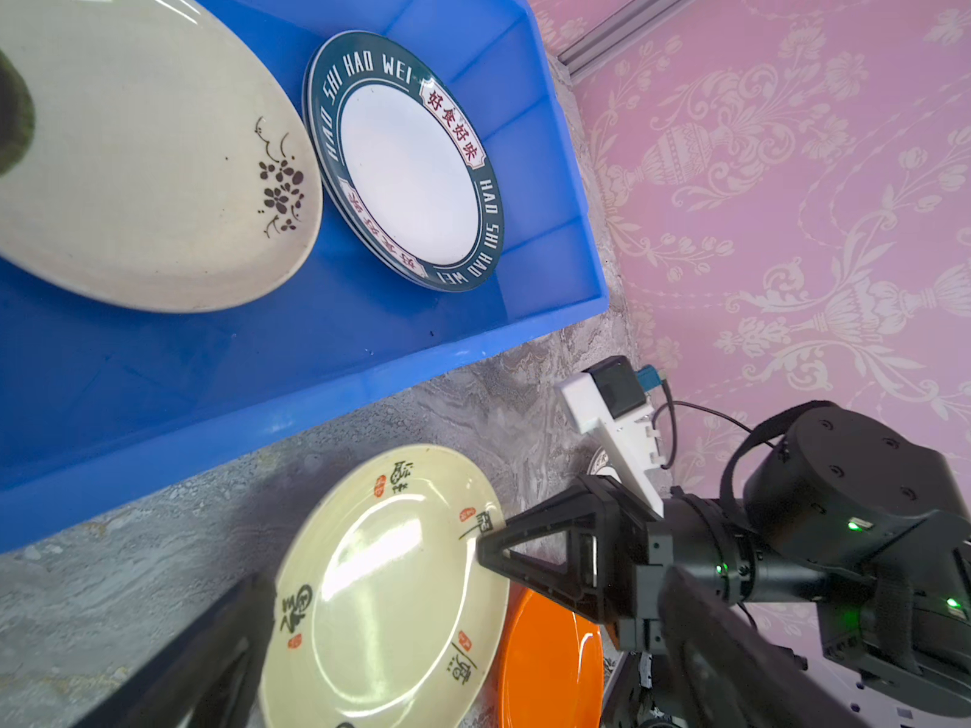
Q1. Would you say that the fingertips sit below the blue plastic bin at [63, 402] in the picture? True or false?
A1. True.

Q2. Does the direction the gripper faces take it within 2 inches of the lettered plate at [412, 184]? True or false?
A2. False

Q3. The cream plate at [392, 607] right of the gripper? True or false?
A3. False

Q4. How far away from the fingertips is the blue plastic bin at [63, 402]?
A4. The distance from the fingertips to the blue plastic bin at [63, 402] is 17.0 centimetres.

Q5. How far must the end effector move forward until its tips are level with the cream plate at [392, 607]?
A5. For the fingertips to be even with the cream plate at [392, 607], the arm must advance 8.6 centimetres.

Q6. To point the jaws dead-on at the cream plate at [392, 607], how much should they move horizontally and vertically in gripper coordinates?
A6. To line the gripper up with the cream plate at [392, 607] in its own frame, it should move 4.1 centimetres to the left and 13.4 centimetres down.

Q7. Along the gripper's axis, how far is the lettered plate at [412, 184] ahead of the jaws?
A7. Depth-wise, along the approach, the lettered plate at [412, 184] lies in front of the fingers by 26.8 centimetres.

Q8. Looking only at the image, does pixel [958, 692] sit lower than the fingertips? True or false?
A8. True.

